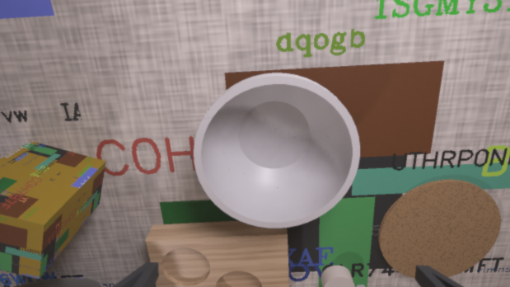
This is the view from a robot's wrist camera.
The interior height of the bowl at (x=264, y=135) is 0.040 metres.
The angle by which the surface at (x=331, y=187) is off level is 83°.
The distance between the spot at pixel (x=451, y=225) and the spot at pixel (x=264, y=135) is 0.173 metres.
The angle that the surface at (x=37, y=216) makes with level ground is 90°.
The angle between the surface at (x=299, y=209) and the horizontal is 83°.
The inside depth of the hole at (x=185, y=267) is 0.005 metres.
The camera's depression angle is 68°.
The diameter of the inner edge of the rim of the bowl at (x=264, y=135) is 0.094 metres.
